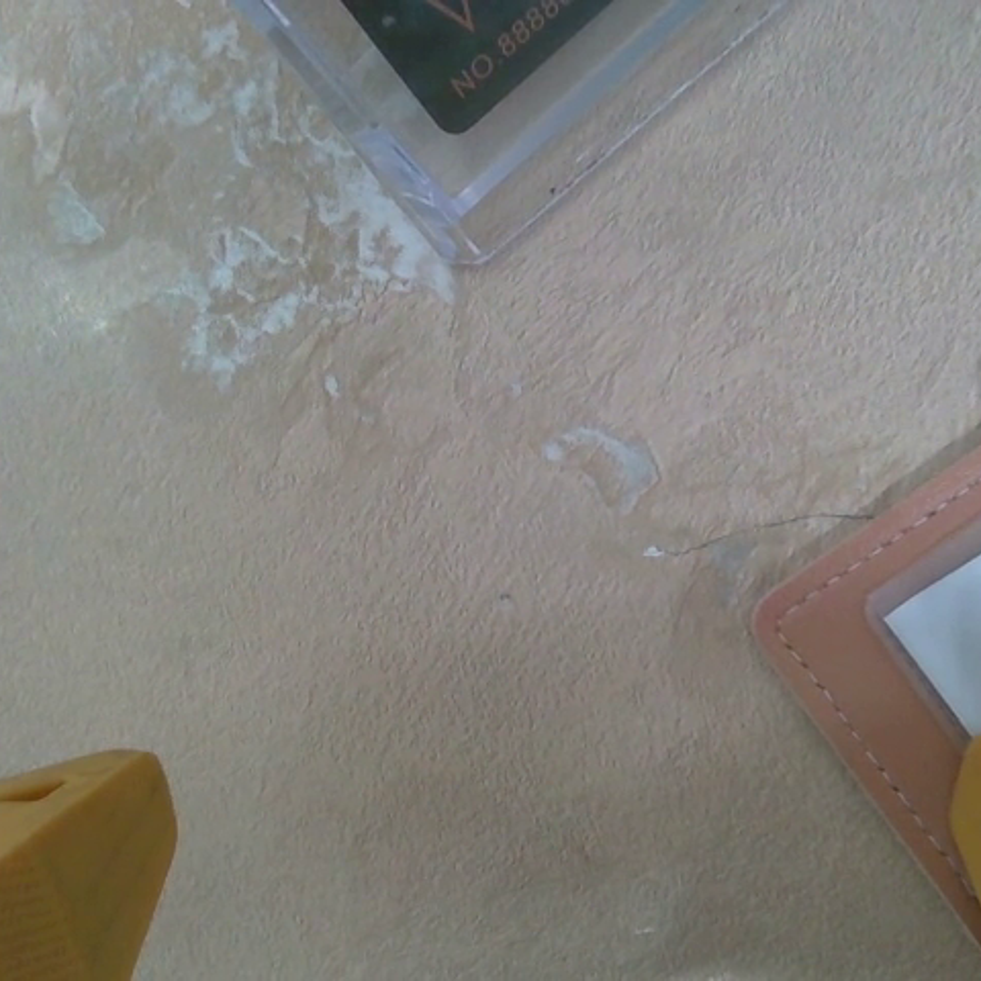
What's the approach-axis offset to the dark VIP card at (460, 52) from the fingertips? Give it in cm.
3.8
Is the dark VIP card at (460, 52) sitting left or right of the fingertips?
left
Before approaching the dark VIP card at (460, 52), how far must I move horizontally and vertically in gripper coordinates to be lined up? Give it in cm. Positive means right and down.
(-1.2, -7.7)
